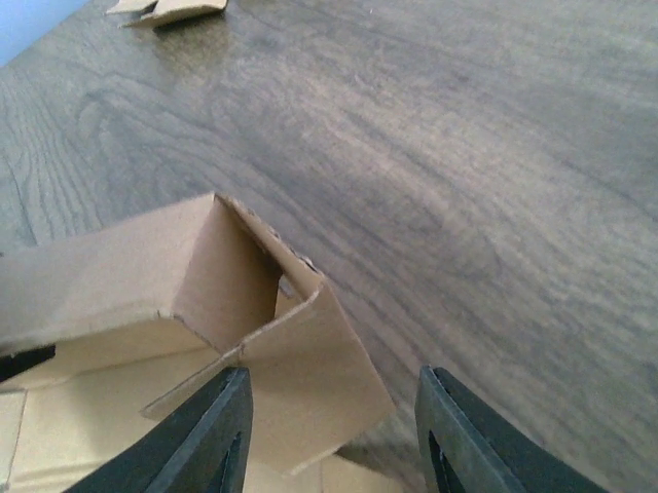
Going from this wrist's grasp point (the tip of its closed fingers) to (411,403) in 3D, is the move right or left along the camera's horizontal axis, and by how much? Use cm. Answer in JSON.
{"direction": "right", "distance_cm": 3.4}

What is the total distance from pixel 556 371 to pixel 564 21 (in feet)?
0.694

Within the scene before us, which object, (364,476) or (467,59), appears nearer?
(364,476)

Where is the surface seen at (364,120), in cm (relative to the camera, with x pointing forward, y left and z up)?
(25.3, -2.4, 7.9)

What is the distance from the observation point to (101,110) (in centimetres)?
36.6

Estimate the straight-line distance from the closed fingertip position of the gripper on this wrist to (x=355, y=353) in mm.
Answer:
17

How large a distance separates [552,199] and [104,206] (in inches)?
11.51

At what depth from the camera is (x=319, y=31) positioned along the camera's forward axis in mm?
317

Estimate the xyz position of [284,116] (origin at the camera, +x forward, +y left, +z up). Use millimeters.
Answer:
(280, 30, 91)

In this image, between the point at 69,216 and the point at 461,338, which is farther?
the point at 69,216

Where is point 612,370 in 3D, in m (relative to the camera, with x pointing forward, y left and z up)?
(0.149, -0.107, -0.047)

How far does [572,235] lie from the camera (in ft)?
0.583

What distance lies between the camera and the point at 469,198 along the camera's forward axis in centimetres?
20.3

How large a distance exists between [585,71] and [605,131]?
0.147ft

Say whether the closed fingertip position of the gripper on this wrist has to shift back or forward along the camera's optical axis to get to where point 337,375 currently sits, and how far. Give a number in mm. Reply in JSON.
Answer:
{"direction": "forward", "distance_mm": 19}

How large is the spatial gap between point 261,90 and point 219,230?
214 millimetres

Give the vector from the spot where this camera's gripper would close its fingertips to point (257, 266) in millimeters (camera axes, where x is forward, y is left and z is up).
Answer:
(41, 25, 28)

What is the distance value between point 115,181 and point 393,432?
0.270 meters

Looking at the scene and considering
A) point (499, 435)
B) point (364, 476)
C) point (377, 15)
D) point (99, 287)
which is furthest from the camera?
point (377, 15)

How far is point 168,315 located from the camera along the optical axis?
9.4cm

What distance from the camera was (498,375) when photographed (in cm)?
16.1

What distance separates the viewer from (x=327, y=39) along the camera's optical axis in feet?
1.010

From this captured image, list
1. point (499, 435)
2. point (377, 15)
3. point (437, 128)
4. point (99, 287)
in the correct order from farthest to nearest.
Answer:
point (377, 15)
point (437, 128)
point (99, 287)
point (499, 435)

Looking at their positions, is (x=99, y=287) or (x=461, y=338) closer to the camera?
(x=99, y=287)

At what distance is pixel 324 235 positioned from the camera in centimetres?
22.0

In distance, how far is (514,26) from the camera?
0.826ft

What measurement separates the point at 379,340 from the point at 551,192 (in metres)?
0.108
